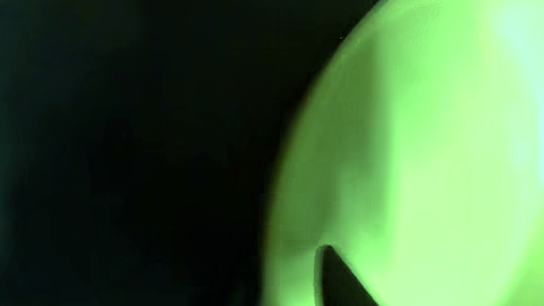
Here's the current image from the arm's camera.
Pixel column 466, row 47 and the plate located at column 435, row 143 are 4.1 centimetres apart.
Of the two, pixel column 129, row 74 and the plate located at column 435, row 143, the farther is the plate located at column 435, row 143.
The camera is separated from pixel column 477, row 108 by 13.4 centimetres.
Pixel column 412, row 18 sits 11.1 centimetres from the camera.
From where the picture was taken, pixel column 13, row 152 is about 6.8 centimetres away.
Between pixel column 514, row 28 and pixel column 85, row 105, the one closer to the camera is pixel column 85, row 105.
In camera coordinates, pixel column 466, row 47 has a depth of 12.4 centimetres.
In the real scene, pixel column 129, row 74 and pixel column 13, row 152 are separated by 2.9 centimetres, point to point.
